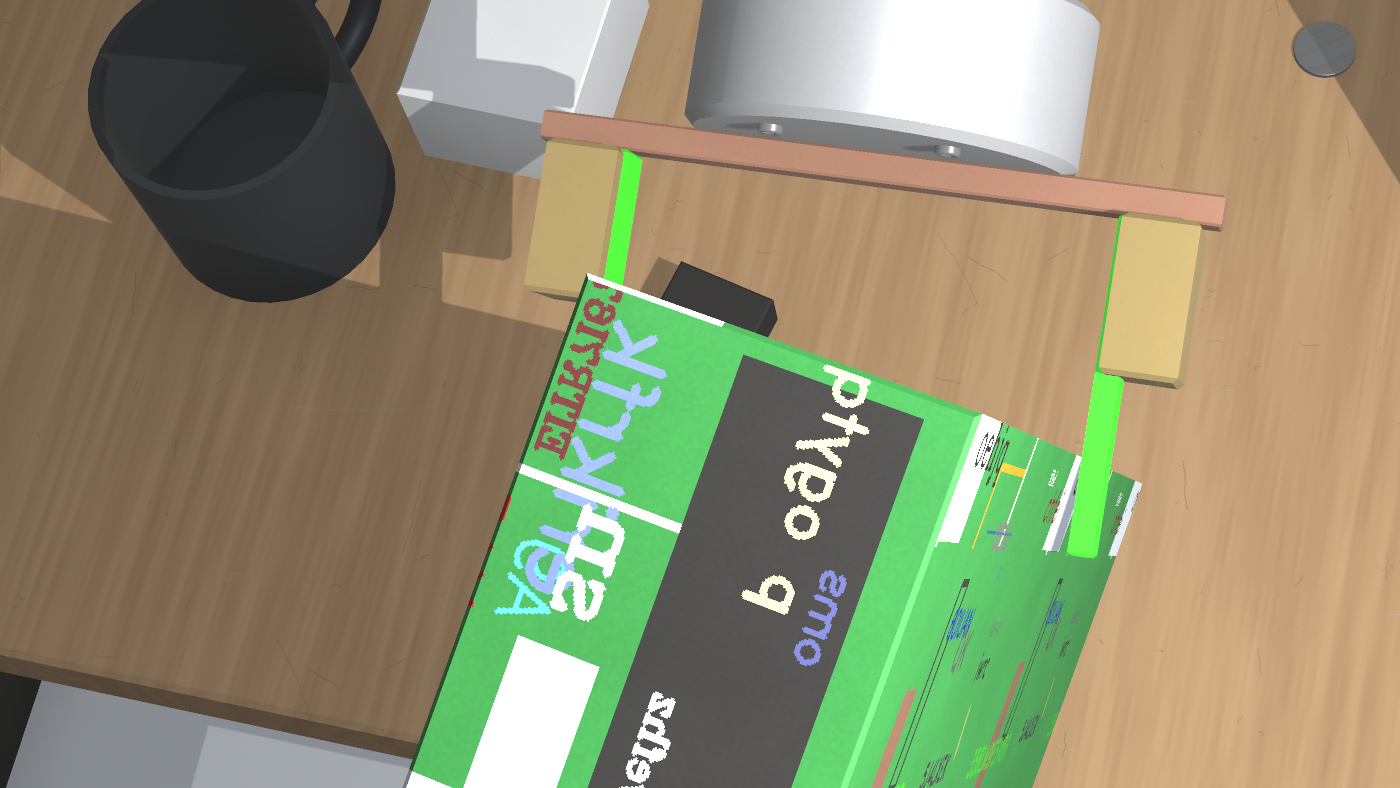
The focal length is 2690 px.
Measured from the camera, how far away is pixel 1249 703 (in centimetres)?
78.5

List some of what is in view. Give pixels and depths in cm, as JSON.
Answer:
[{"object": "coin", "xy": [1324, 49], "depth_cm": 85.8}]

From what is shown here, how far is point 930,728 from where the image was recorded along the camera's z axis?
0.432 m

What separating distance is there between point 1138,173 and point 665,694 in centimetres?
50.8

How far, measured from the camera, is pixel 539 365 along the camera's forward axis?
33.50 inches

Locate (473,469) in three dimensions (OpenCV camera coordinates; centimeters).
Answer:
(-7.1, 2.4, 84.0)

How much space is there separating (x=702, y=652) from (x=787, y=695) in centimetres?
1.3

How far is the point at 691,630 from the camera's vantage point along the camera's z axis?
14.82 inches

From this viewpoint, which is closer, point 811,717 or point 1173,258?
point 811,717

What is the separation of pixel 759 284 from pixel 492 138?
0.097 m

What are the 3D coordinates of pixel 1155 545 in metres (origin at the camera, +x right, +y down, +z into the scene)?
(0.136, 0.045, 0.806)

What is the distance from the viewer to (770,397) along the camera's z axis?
376 mm

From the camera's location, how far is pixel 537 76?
839mm

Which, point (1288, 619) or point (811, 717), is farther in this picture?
point (1288, 619)

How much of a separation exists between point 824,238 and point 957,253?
0.043 meters

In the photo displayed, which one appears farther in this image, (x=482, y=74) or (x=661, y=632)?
(x=482, y=74)

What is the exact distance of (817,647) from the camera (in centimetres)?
37.2

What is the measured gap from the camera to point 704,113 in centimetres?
50.8
